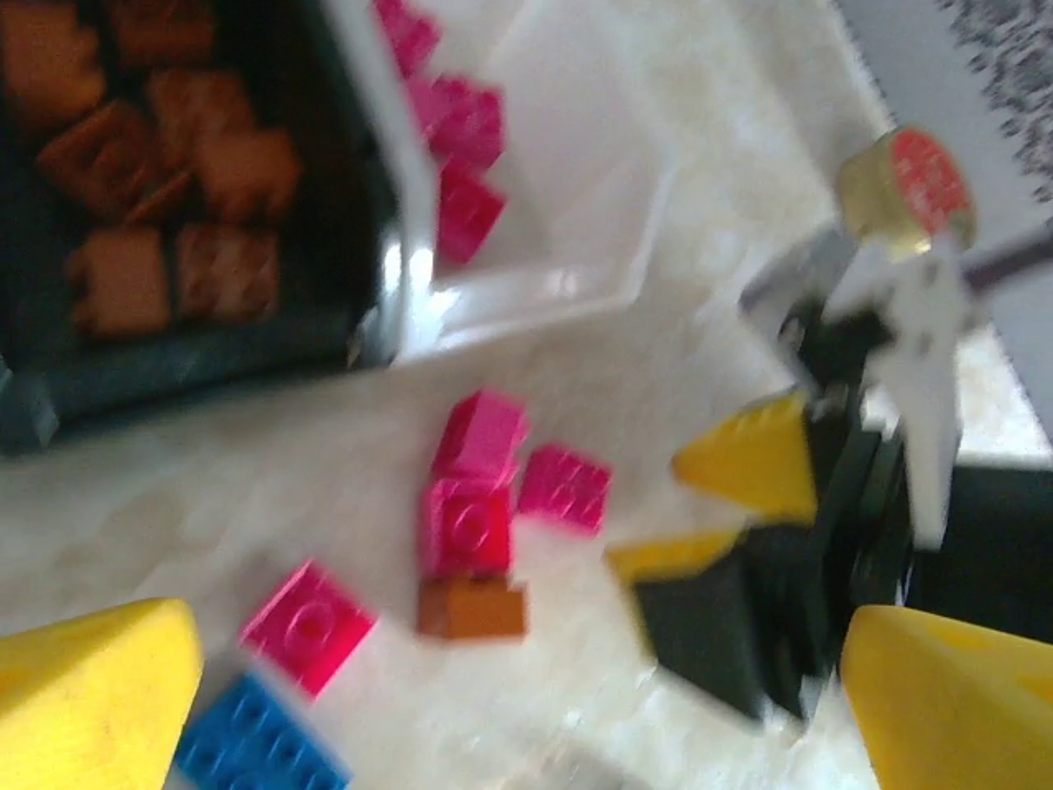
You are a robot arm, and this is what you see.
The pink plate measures 1.2 inches across.
